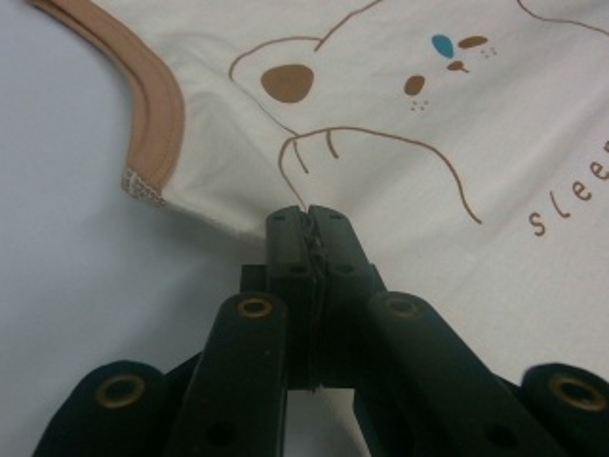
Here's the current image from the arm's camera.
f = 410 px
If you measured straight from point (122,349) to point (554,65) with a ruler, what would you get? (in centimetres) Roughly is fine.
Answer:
Roughly 21cm in a straight line.
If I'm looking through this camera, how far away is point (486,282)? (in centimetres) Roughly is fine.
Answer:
It's about 14cm away.
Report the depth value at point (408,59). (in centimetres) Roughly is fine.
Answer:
Depth: 18cm.
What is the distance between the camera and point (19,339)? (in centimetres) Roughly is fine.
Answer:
Roughly 11cm.
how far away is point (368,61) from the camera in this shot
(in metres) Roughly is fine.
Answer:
0.18m, roughly.
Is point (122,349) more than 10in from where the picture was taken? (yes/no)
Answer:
No
